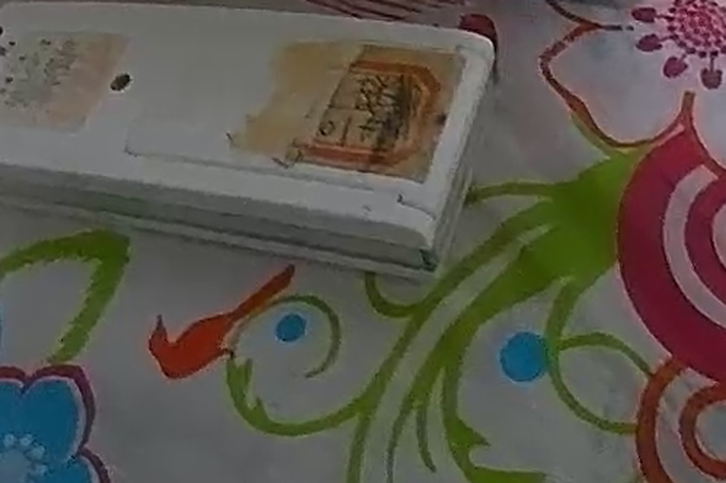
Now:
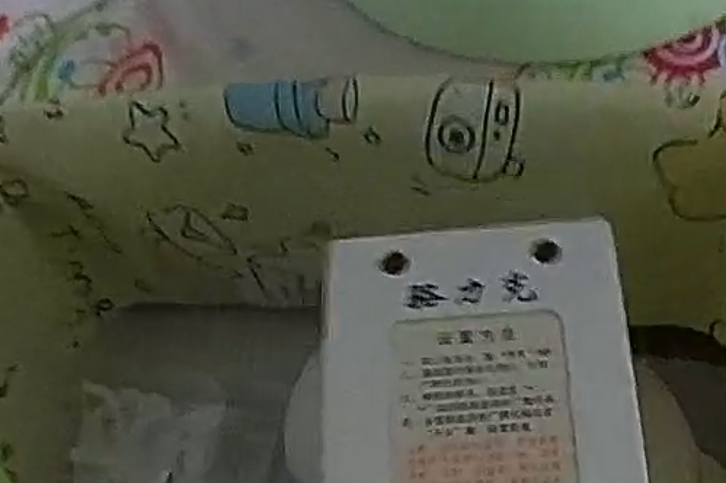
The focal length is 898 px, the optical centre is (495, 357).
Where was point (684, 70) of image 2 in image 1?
out of view
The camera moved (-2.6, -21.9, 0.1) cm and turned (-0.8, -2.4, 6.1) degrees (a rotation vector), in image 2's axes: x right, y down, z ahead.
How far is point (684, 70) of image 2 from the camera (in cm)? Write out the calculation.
Match in image 1: out of view, so can't triangulate
Estimated depth ≈ 26.4 cm
